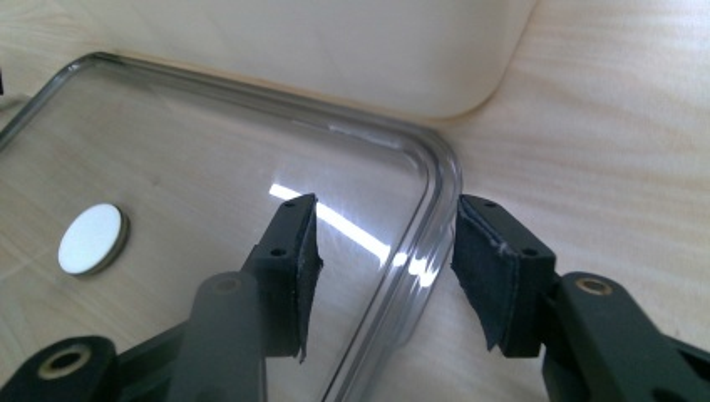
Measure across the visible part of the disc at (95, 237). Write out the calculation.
Physical size ≈ 3.6 cm
Endpoints: (63, 270), (122, 211)
Apparent size = √((122 − 63)² + (270 − 211)²) = 83 px
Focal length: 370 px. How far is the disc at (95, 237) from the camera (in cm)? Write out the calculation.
Depth = focal length × physical size / apparent size = 370 × 3.6 / 83 = 16.0 cm
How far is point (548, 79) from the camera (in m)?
0.147
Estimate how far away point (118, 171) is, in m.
0.197
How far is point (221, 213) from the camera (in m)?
0.163
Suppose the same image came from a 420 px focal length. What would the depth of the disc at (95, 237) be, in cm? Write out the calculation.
Depth = focal length × physical size / apparent size = 420 × 3.6 / 83 = 18.2 cm
